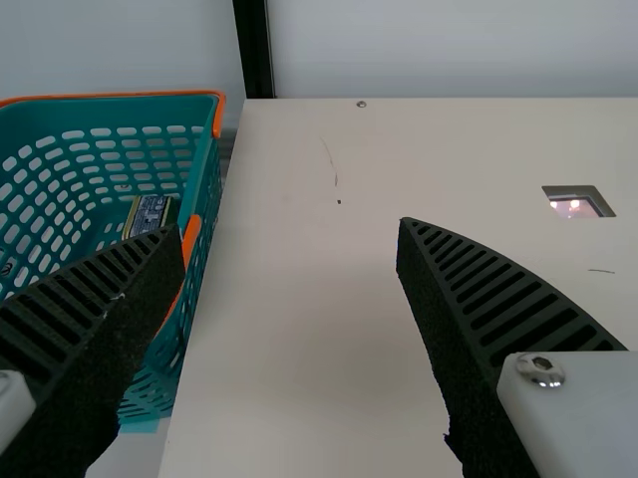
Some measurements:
How far away from the viewer does the spot at (438, 158) sit?
[A] 88.8 centimeters
[B] 46.8 centimeters
[C] 13.0 centimeters
[D] 24.7 centimeters
[B]
Please tell me the depth of the spot at (586, 27) as seen from the camera.
[A] 53.6 centimeters
[B] 25.4 centimeters
[A]
Estimate depth: the spot at (285, 226).
[A] 39.7 centimeters
[B] 64.1 centimeters
[A]
quick check: the spot at (79, 391) or the spot at (381, 262) closer to cam?
[A] the spot at (381, 262)
[B] the spot at (79, 391)
[B]
